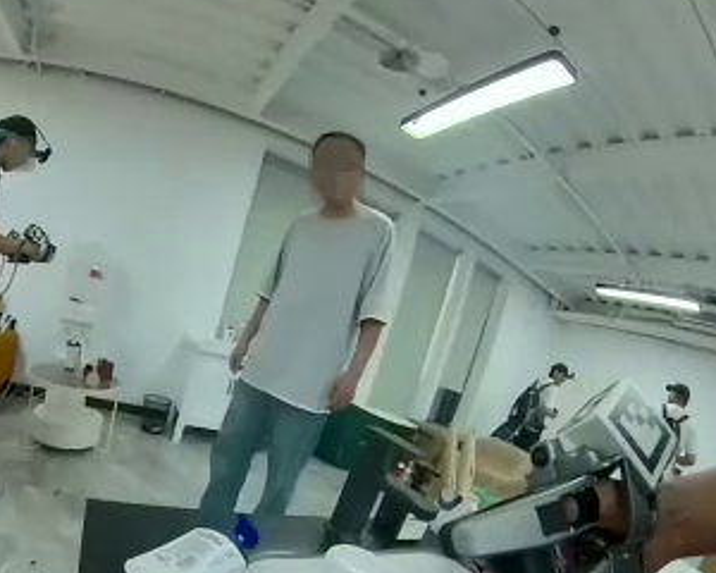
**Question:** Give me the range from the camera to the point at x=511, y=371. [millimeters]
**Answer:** 4830 millimeters

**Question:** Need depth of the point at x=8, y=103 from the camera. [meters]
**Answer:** 1.987 meters

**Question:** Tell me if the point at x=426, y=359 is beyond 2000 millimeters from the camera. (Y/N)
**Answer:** Y

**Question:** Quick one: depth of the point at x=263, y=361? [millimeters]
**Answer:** 1296 millimeters

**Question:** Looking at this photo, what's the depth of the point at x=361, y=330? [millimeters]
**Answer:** 1264 millimeters

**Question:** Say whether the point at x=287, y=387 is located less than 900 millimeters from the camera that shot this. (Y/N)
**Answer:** N

